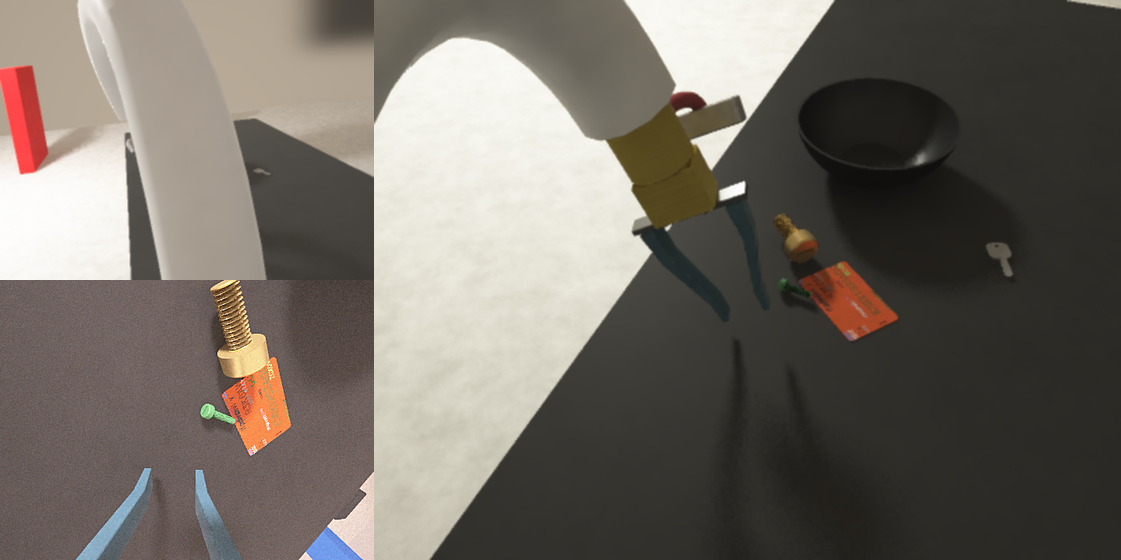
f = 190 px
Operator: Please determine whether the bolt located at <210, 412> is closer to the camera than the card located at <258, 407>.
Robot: yes
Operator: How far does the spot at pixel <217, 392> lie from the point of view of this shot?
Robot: approx. 15.3 cm
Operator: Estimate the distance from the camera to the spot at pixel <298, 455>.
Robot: approx. 23.9 cm
